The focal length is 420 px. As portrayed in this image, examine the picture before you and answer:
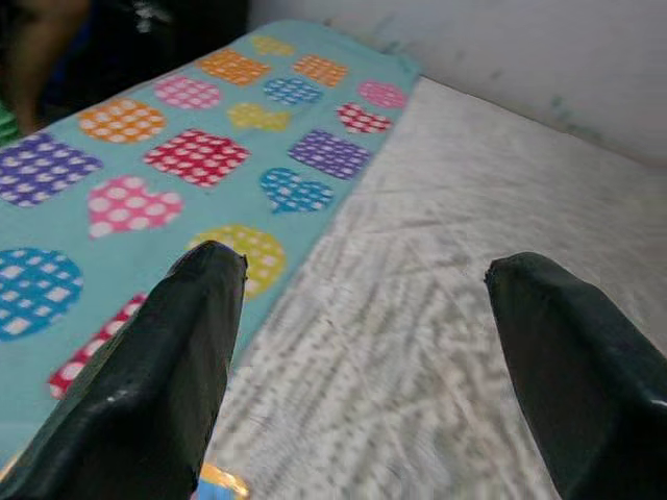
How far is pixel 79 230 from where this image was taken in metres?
0.536

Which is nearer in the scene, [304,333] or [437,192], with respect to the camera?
[304,333]

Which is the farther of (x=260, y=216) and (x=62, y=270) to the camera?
(x=260, y=216)

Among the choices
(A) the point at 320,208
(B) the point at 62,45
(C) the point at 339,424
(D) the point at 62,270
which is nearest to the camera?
(C) the point at 339,424

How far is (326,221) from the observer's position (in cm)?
65.8

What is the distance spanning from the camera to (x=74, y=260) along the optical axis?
503mm

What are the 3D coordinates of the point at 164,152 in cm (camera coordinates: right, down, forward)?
(-27.4, -15.4, 68.6)

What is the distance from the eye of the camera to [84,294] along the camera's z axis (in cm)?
47.5

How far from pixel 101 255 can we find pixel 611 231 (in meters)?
0.888

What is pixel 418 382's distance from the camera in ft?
1.618

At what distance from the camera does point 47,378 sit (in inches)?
15.83

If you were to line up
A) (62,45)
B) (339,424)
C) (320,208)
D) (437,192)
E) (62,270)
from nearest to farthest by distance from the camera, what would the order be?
(339,424) < (62,270) < (320,208) < (437,192) < (62,45)

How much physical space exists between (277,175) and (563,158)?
28.68 inches

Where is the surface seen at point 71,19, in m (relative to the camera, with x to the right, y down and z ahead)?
(-0.566, -0.494, 0.918)

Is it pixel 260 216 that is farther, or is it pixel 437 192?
pixel 437 192

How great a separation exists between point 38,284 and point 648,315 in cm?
85.7

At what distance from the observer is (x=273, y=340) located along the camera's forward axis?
0.491 meters

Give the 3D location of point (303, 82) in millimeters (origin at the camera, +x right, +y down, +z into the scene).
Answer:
(-70, -377, 972)

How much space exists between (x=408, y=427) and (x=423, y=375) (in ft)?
0.228

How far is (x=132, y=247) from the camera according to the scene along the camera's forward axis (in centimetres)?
53.6

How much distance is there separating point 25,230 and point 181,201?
18.9cm

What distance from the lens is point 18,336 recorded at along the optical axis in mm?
425

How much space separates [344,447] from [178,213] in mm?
378
